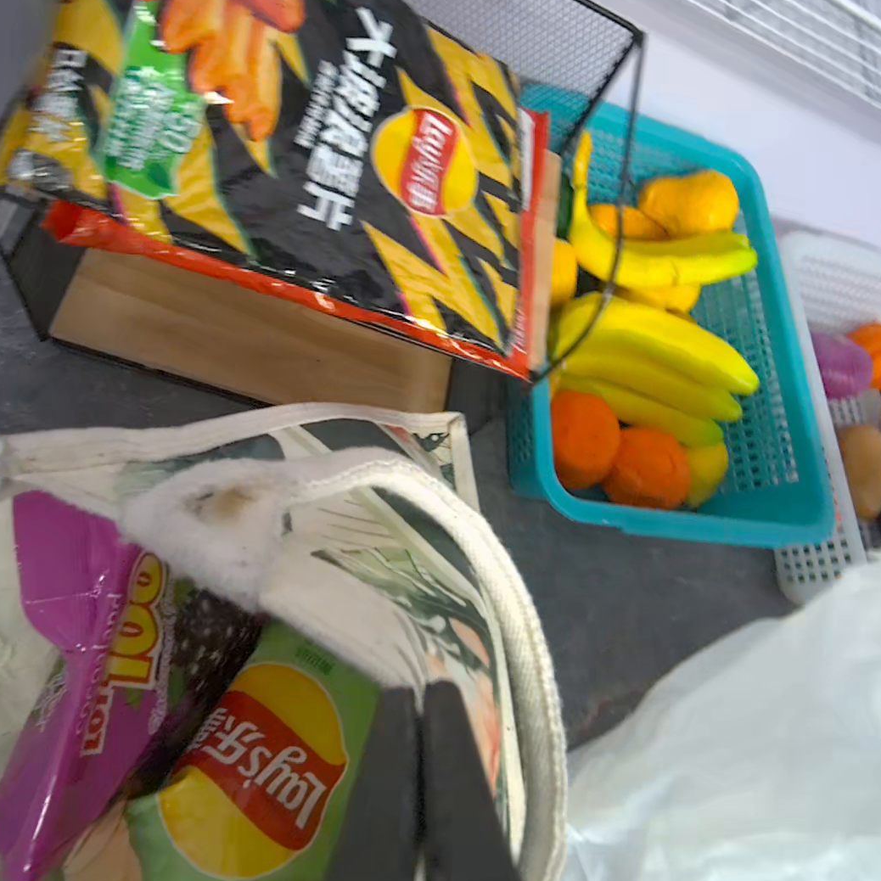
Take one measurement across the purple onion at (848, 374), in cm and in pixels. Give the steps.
Physical size ≈ 6.0 cm
Endpoints: (838, 335), (854, 396)
Apparent size = √((854 - 838)² + (396 - 335)²) = 63 px
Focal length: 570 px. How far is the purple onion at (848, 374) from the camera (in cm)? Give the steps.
Distance from the camera = focal length · physical size / apparent size = 570 · 6.0 / 63 = 54.3 cm
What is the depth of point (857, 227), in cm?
61.7
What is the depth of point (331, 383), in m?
0.449
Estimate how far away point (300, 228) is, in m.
0.259
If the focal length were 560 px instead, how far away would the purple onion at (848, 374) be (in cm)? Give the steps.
Distance from the camera = focal length · physical size / apparent size = 560 · 6.0 / 63 = 53.3 cm
